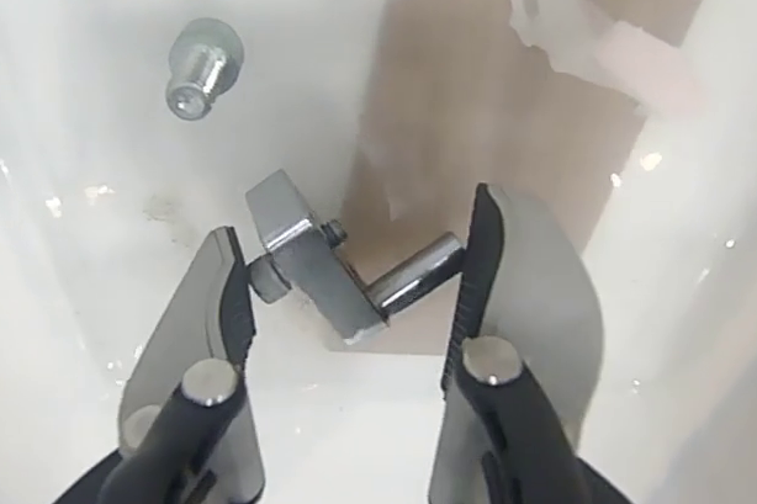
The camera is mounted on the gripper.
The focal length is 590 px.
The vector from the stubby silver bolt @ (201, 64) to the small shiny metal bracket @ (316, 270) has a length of 4.6 cm.
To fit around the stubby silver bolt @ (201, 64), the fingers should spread 1.4 cm.
